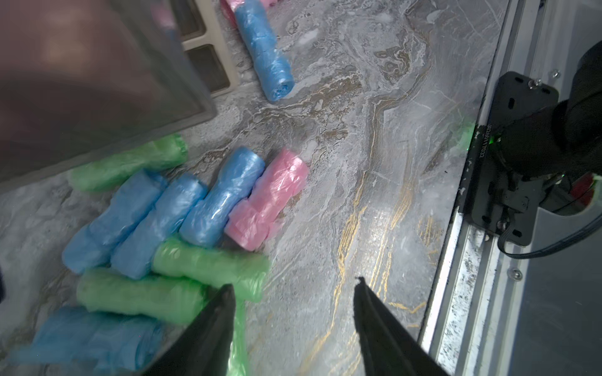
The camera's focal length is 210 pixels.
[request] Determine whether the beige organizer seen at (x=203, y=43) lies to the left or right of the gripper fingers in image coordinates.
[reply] Left.
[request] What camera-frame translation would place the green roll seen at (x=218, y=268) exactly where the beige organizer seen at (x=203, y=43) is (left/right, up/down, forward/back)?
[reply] 0.010 meters left, 0.192 meters up, 0.008 meters back.
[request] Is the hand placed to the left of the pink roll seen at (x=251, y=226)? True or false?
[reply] False.
